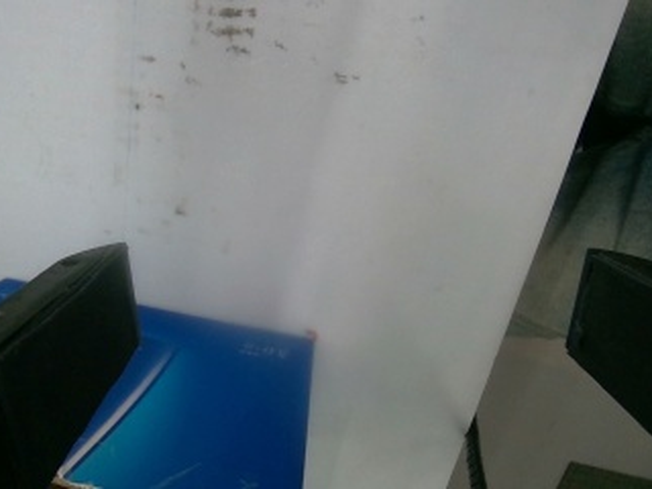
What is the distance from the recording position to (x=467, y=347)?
0.35 metres

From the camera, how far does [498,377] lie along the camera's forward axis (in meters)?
1.14

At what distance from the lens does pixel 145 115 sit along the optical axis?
11.49 inches

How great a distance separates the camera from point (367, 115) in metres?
0.29

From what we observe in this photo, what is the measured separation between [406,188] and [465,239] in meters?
0.06

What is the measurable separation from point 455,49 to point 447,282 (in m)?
0.16

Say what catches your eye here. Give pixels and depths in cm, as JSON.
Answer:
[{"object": "blue box", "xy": [212, 406], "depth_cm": 25.1}]

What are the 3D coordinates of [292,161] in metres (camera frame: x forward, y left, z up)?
(0.302, 0.023, 0.057)

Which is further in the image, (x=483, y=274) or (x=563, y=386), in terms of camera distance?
(x=563, y=386)

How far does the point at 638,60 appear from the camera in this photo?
39.9 cm

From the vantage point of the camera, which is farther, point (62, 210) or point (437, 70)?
point (62, 210)

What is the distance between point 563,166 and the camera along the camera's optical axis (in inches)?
11.99

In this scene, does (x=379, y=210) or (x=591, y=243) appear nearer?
(x=379, y=210)

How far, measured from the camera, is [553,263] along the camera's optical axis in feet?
1.42

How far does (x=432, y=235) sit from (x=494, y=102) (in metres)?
0.10

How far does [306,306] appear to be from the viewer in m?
0.34

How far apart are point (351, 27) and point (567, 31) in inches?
5.29

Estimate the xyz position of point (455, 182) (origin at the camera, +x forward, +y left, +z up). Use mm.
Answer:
(307, -89, 43)
